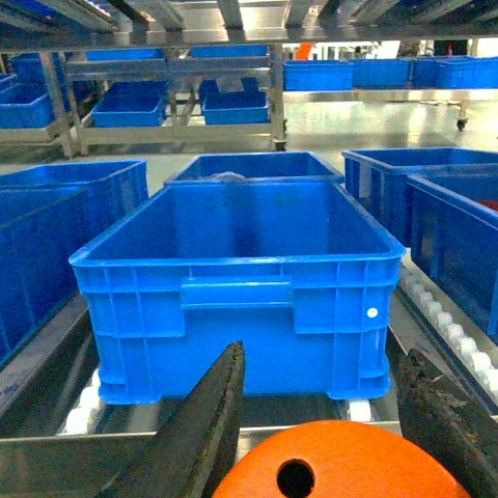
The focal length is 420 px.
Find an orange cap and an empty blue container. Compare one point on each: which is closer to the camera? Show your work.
Orange cap: pixel (346, 470), depth ≈ 6.2 cm
Empty blue container: pixel (243, 312), depth ≈ 40.3 cm
Depths: 6.2 < 40.3
Closer: orange cap
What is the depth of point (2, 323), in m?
0.524
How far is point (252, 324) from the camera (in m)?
0.409
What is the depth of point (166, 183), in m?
0.800
